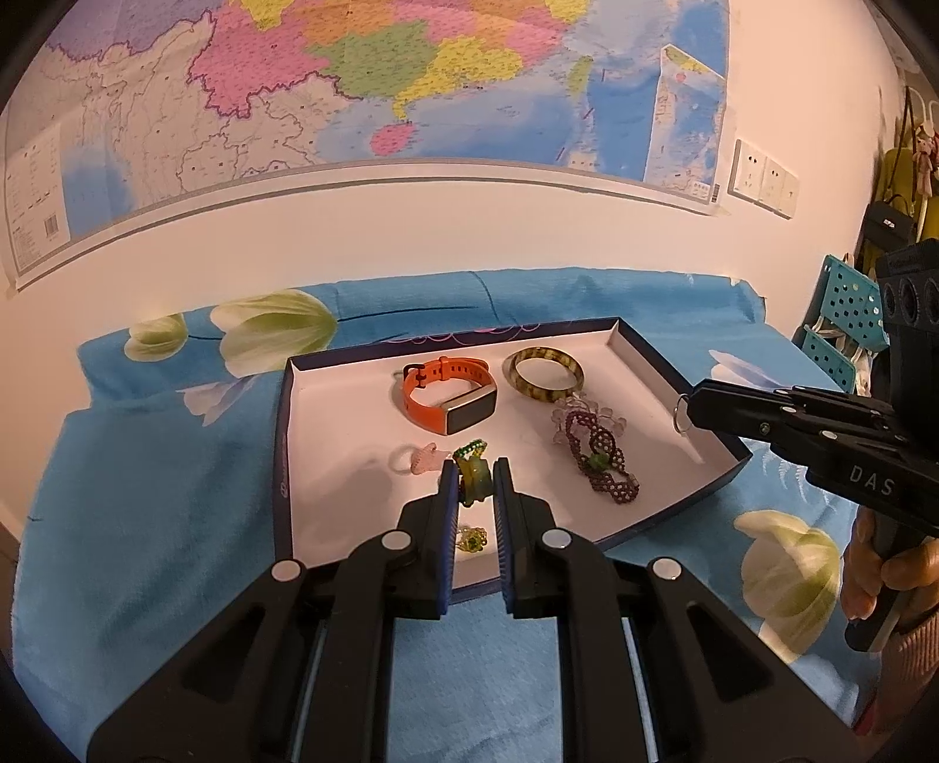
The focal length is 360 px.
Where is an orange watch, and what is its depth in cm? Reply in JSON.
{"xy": [474, 406], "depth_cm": 23.8}
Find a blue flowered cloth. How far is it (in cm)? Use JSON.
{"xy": [193, 502], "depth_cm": 17.0}
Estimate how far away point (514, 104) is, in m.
0.26
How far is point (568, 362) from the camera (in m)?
0.30
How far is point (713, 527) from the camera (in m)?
0.19
